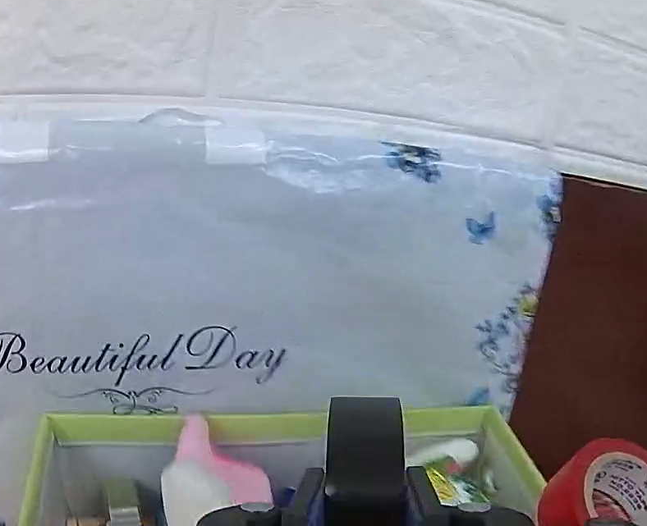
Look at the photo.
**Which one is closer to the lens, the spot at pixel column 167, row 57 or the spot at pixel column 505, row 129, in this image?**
The spot at pixel column 167, row 57, it seems.

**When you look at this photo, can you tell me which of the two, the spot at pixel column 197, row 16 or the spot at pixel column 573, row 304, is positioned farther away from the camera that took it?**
The spot at pixel column 573, row 304 is the more distant one.

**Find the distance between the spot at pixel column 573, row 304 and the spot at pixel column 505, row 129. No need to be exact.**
My estimate is 121 millimeters.

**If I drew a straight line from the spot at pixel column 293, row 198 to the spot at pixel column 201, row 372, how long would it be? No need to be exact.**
Estimated: 108 millimeters.

